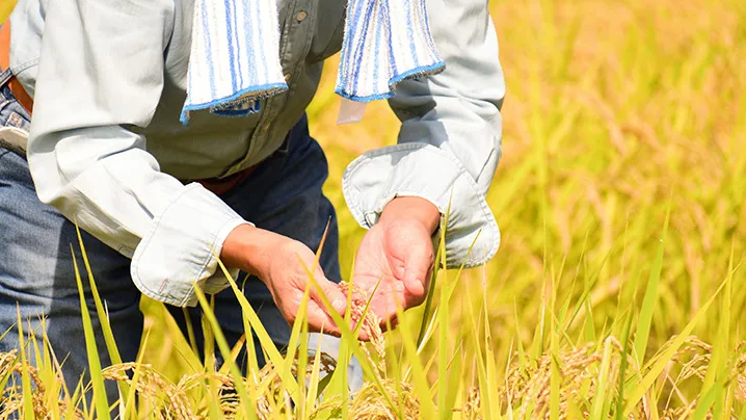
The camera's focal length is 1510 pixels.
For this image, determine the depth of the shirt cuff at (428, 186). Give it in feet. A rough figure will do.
5

